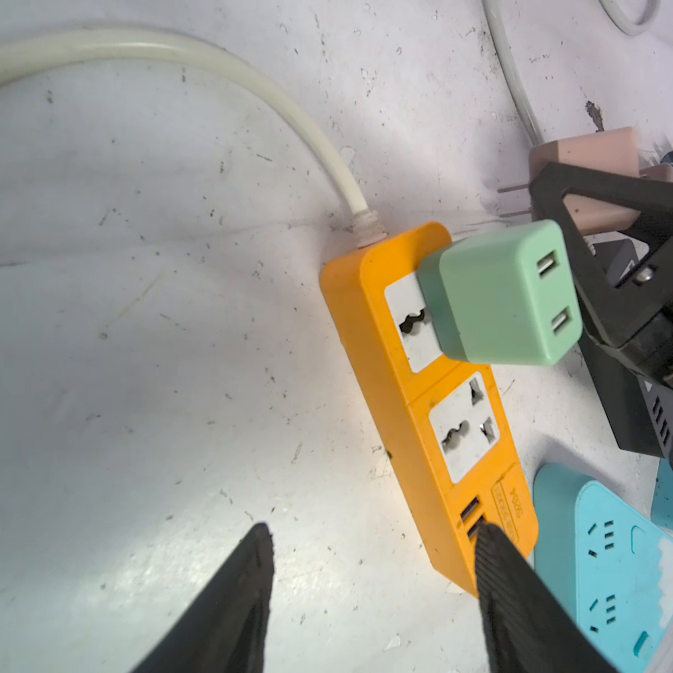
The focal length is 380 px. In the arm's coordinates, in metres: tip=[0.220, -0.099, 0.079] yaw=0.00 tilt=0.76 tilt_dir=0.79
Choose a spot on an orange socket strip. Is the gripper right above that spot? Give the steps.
Orange socket strip: pixel (433, 408)
Spot straight below the gripper: (283, 477)
Gap right in the image ≈ 0.050 m
Gap up in the image ≈ 0.024 m
Image right, in the arm's axes = (cos(yaw), sin(yaw)) = (cos(0.00), sin(0.00)) = (1.000, 0.000)
Image up, in the arm's axes = (-sin(yaw), cos(yaw)) = (0.000, 1.000)
Move = gap right × image right + gap up × image up = 0.050 × (1.000, 0.000) + 0.024 × (0.000, 1.000) = (0.050, 0.024) m
New position = tip + move = (0.220, -0.099) + (0.050, 0.024) = (0.270, -0.075) m
Distance to move = √(0.050² + 0.024²) = 0.055 m
Lined up (within 0.02 m)? 0.055 ≥ 0.02, so no
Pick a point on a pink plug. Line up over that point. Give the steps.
Pink plug: pixel (610, 148)
Spot straight below the gripper: (283, 477)
Gap right in the image ≈ 0.127 m
Gap up in the image ≈ 0.131 m
Image right, in the arm's axes = (cos(yaw), sin(yaw)) = (cos(0.00), sin(0.00)) = (1.000, 0.000)
Image up, in the arm's axes = (-sin(yaw), cos(yaw)) = (0.000, 1.000)
Move = gap right × image right + gap up × image up = 0.127 × (1.000, 0.000) + 0.131 × (0.000, 1.000) = (0.127, 0.131) m
New position = tip + move = (0.220, -0.099) + (0.127, 0.131) = (0.347, 0.032) m
Distance to move = √(0.127² + 0.131²) = 0.182 m
Lined up already (within 0.02 m)? 0.182 ≥ 0.02, so no
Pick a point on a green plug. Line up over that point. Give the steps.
Green plug: pixel (503, 292)
Spot straight below the gripper: (283, 477)
Gap right in the image ≈ 0.042 m
Gap up in the image ≈ 0.063 m
Image right, in the arm's axes = (cos(yaw), sin(yaw)) = (cos(0.00), sin(0.00)) = (1.000, 0.000)
Image up, in the arm's axes = (-sin(yaw), cos(yaw)) = (0.000, 1.000)
Move = gap right × image right + gap up × image up = 0.042 × (1.000, 0.000) + 0.063 × (0.000, 1.000) = (0.042, 0.063) m
New position = tip + move = (0.220, -0.099) + (0.042, 0.063) = (0.262, -0.036) m
Distance to move = √(0.042² + 0.063²) = 0.076 m
Lined up already (within 0.02 m)? 0.076 ≥ 0.02, so no
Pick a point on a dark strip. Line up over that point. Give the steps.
Dark strip: pixel (626, 401)
Spot straight below the gripper: (283, 477)
Gap right in the image ≈ 0.248 m
Gap up in the image ≈ 0.010 m
Image right, in the arm's axes = (cos(yaw), sin(yaw)) = (cos(0.00), sin(0.00)) = (1.000, 0.000)
Image up, in the arm's axes = (-sin(yaw), cos(yaw)) = (0.000, 1.000)
Move = gap right × image right + gap up × image up = 0.248 × (1.000, 0.000) + 0.010 × (0.000, 1.000) = (0.248, 0.010) m
New position = tip + move = (0.220, -0.099) + (0.248, 0.010) = (0.468, -0.089) m
Distance to move = √(0.248² + 0.010²) = 0.248 m
Lined up already (within 0.02 m)? 0.248 ≥ 0.02, so no
